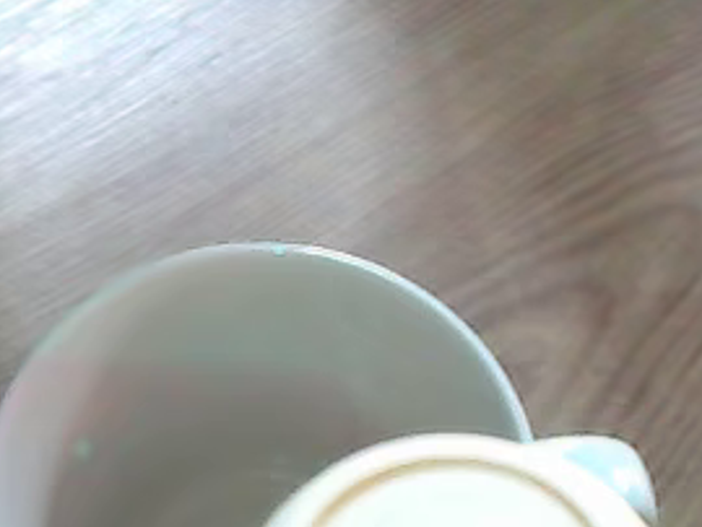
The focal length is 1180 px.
How far away does the surface at x=661, y=367 sit from the point where this was shot?
A) 0.160 m
B) 0.298 m
C) 0.086 m
=> B
Camera distance of the surface at x=458, y=138?
A) 0.162 m
B) 0.684 m
C) 0.333 m
=> C
Tell me how far into the scene the surface at x=422, y=73 sits, measured from the camera.
A) 0.345 m
B) 0.198 m
=> A
From this vantage point, how far off is the surface at x=365, y=68?
A) 1.550 m
B) 0.731 m
C) 0.344 m
=> C
Measure the surface at x=661, y=367 to the surface at x=365, y=68, straight line.
A) 0.120 m
B) 0.050 m
C) 0.032 m
D) 0.078 m
=> A
how far the surface at x=458, y=138 from the surface at x=370, y=214
A) 0.038 m
B) 0.007 m
C) 0.012 m
D) 0.022 m
=> A
Please tell me the depth of the surface at x=266, y=138 as seen from the camera.
A) 0.148 m
B) 0.326 m
=> B
